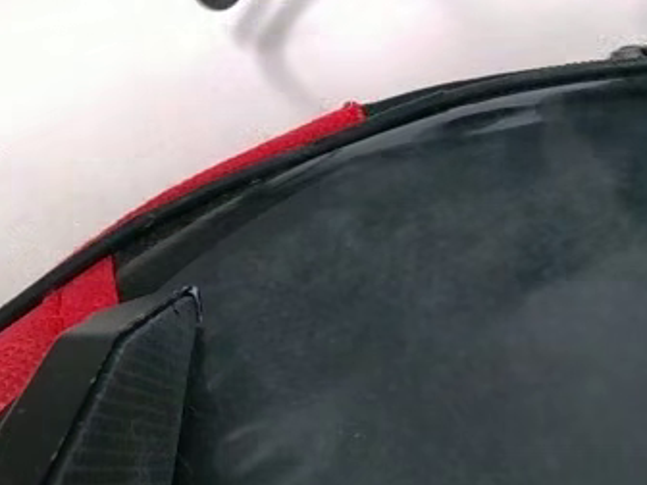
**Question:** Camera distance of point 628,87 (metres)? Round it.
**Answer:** 0.13 metres.

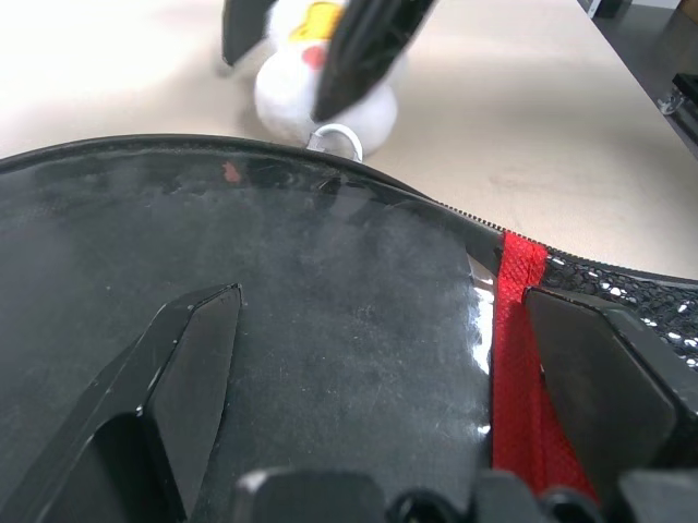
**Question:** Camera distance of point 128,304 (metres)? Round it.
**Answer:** 0.11 metres.

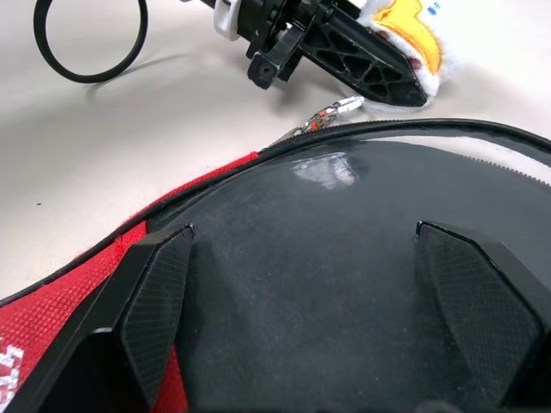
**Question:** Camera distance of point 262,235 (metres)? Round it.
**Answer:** 0.11 metres.

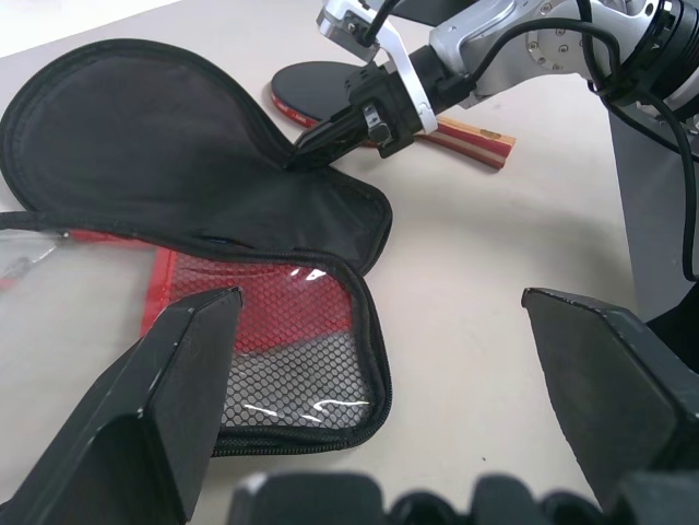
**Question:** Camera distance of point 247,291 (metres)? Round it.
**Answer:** 0.24 metres.

